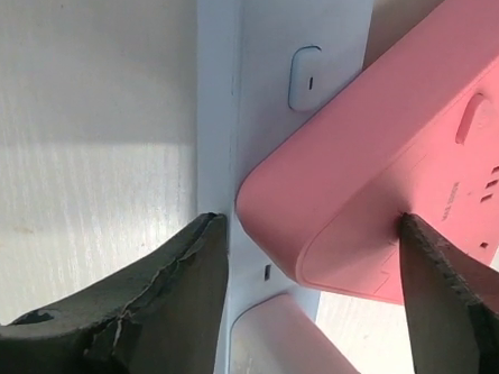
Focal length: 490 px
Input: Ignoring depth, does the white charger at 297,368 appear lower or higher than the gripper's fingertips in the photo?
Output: The white charger at 297,368 is lower in the photo.
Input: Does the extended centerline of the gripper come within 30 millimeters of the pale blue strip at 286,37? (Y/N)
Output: N
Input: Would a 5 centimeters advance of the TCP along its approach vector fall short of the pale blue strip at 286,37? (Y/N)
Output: N
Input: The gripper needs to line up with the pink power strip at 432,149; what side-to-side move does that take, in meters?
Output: From here, 0.032 meters right.
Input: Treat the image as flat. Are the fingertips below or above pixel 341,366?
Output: In the image, the fingertips are above pixel 341,366.
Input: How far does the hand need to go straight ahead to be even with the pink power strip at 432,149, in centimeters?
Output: Something like 0.7 centimeters.
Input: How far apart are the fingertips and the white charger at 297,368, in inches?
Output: Estimated at 1.9 inches.
